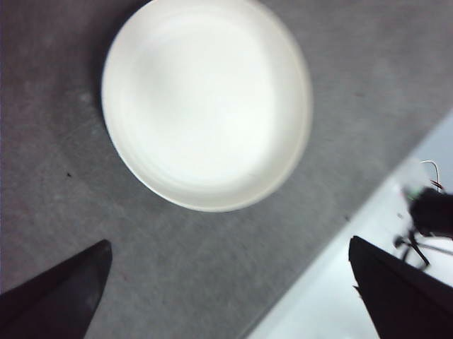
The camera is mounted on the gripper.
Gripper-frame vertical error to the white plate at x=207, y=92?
3.1 centimetres up
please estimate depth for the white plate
32.6 centimetres
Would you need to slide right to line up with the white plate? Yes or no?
no
